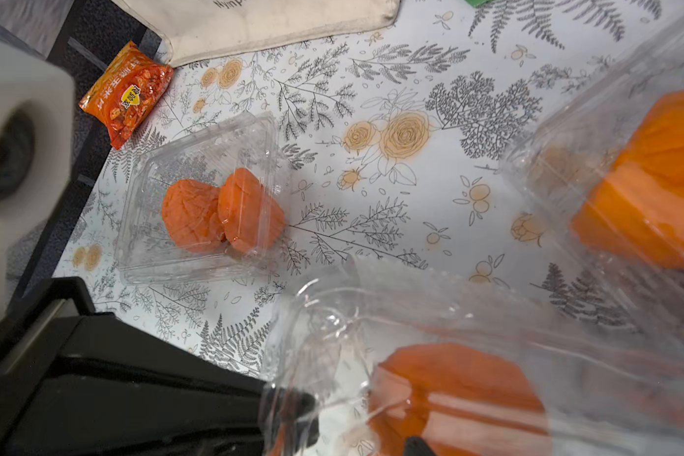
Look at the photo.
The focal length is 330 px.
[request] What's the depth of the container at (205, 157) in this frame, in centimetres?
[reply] About 38.1 centimetres.
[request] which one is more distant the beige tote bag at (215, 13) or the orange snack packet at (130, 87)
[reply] The orange snack packet.
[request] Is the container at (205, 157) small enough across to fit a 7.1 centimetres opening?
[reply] No.
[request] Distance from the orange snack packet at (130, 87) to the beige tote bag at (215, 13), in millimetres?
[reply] About 161 millimetres.
